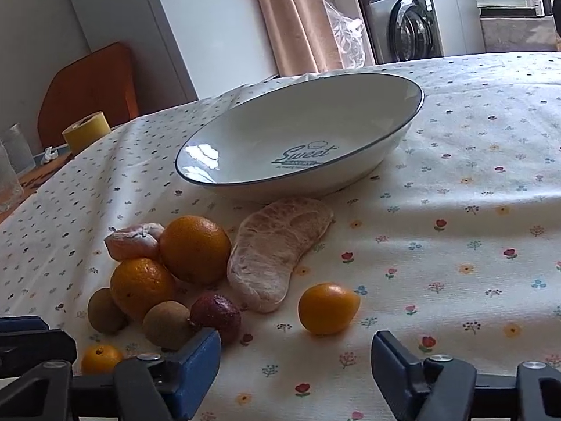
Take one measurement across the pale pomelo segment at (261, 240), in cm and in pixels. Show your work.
Real size ≈ 4.0 cm
Edges: (239, 226), (297, 263)
Size in the image = √((297 − 239)² + (263 − 226)²) = 69 px
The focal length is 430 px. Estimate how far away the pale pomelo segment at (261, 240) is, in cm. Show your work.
Depth = focal length × real size ÷ size in the image = 430 × 4.0 ÷ 69 = 24.9 cm
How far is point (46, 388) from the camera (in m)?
0.08
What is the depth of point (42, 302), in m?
0.30
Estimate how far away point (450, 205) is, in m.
0.24
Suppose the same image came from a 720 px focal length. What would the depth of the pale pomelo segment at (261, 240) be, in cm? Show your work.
Depth = focal length × real size ÷ size in the image = 720 × 4.0 ÷ 69 = 41.7 cm
